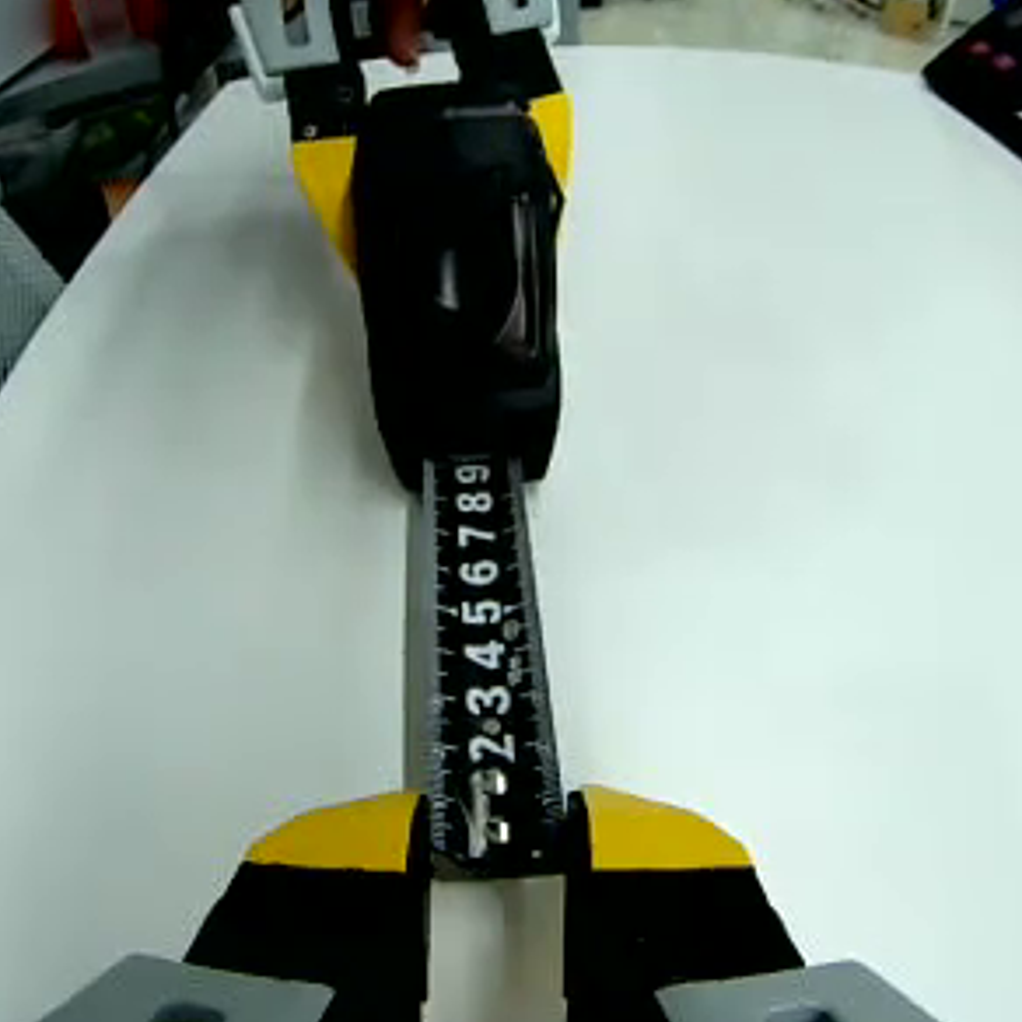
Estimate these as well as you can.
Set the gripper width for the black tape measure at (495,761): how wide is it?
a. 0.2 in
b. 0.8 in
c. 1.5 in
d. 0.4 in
b
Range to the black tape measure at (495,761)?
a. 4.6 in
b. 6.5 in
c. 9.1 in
a
